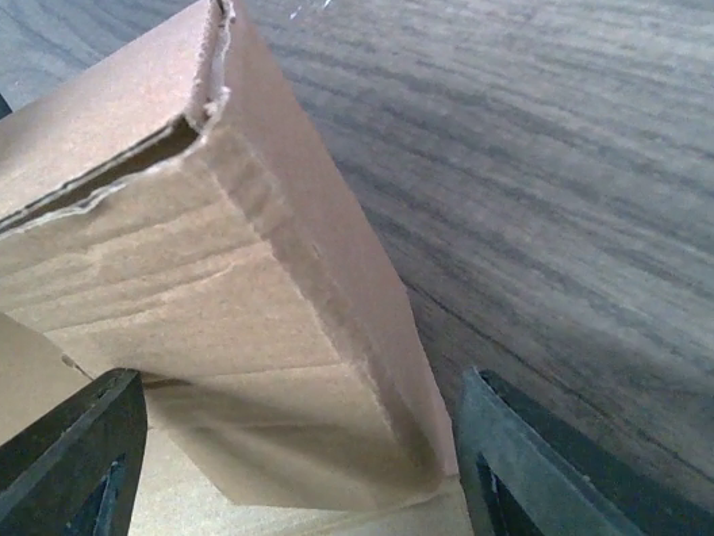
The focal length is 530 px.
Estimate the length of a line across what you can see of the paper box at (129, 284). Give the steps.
Real size ≈ 10.1 cm
Opposite edges: (26, 109), (258, 504)
Size in pixels = √((258 − 26)² + (504 − 109)²) = 458 px
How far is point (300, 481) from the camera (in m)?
0.111
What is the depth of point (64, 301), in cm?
8.0
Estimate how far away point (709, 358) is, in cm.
11.4
